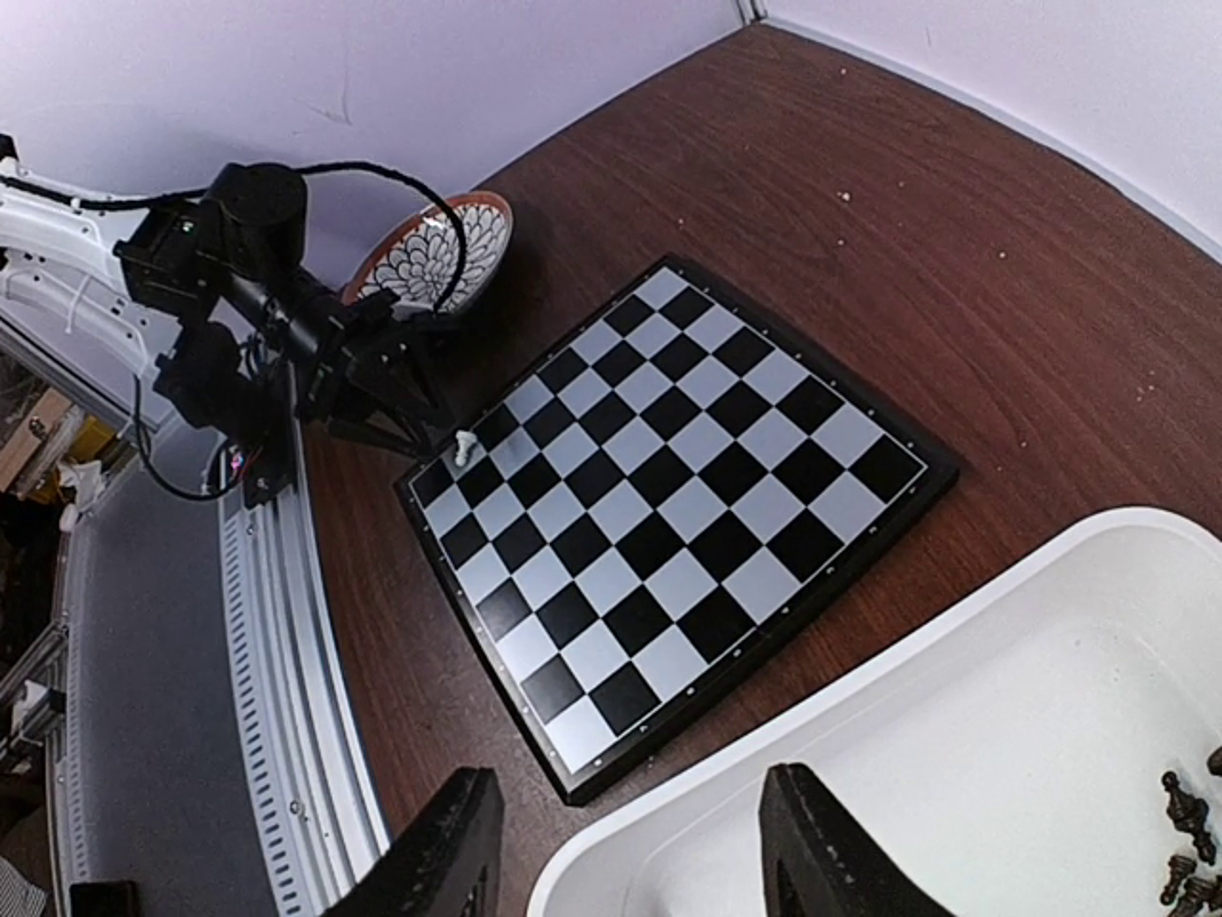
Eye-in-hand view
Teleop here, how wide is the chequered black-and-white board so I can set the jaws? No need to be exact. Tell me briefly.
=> The chequered black-and-white board: about 11 inches.
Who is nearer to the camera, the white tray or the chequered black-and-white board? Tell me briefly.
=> The white tray is the nearer one.
